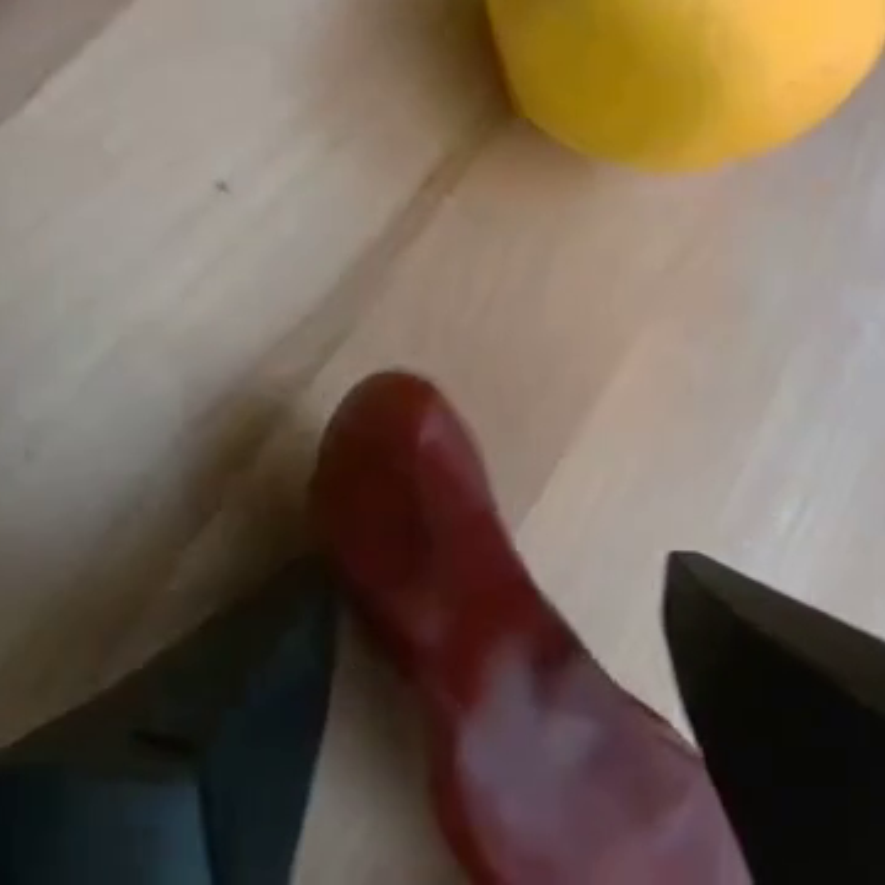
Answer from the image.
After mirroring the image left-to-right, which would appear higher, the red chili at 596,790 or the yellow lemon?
The yellow lemon.
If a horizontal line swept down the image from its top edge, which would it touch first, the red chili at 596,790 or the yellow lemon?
The yellow lemon.
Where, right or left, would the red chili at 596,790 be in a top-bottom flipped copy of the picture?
Right.
